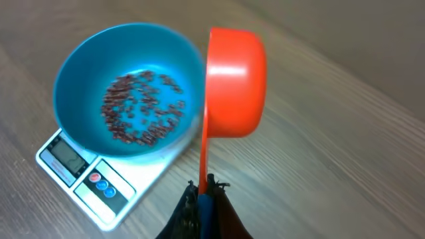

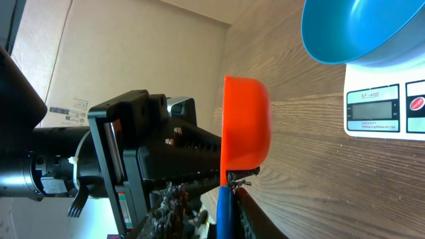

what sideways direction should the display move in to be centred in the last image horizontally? Left.
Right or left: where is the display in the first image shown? Left.
